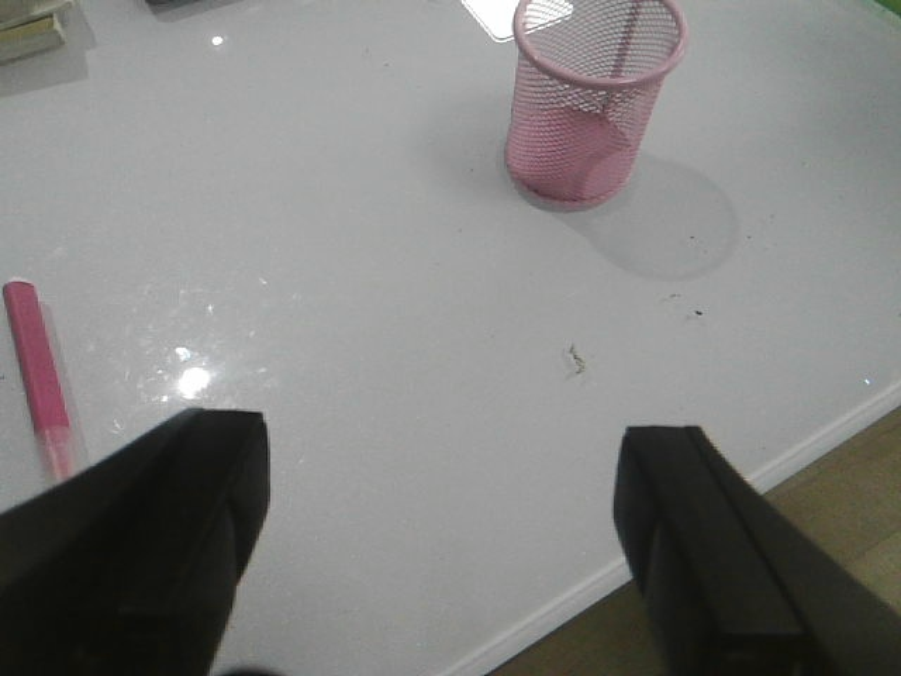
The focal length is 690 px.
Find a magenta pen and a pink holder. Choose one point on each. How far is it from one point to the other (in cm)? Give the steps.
Magenta pen: pixel (37, 376), depth ≈ 34.6 cm
Pink holder: pixel (593, 99), depth ≈ 34.6 cm
Difference across the image ≈ 30.9 cm
Depth difference = 34.6 − 34.6 = 0.0 cm
Total distance = √(difference across the image² + depth difference²) = √(30.9² + 0.0²) = 30.9 cm
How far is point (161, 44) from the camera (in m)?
0.493
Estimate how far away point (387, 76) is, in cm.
47.9
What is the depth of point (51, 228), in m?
0.409
